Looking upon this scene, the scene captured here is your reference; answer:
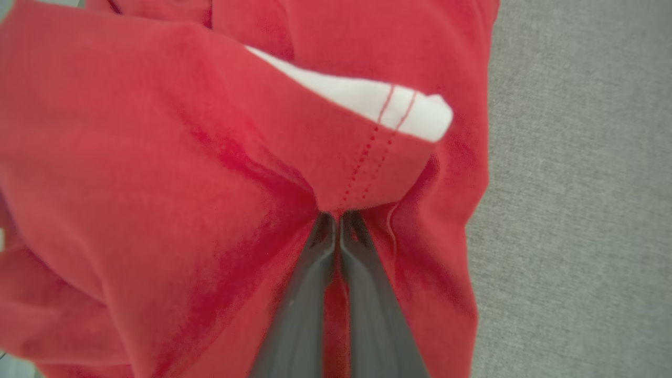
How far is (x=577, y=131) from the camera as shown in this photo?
11.3 cm

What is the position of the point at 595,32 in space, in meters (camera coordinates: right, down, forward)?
(0.129, -0.074, 0.116)

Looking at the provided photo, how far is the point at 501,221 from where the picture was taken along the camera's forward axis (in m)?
0.114

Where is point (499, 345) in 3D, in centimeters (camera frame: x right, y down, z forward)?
(7.5, 7.4, 11.1)

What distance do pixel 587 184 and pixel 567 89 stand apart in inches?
1.78

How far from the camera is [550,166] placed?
0.113 m

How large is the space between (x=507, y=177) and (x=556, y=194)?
0.074 ft

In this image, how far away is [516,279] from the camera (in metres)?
0.112

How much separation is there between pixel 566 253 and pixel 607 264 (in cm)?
1.9

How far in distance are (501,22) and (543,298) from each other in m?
0.133

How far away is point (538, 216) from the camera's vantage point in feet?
0.367

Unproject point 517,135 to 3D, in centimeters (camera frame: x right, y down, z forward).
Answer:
(8.5, -2.2, 11.6)

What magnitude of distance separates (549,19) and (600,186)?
0.279ft

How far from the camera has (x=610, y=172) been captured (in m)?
0.109

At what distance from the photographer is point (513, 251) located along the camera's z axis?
0.113 metres

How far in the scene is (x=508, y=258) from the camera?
113mm

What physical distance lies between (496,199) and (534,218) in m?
0.019

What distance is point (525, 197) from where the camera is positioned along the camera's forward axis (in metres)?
0.114
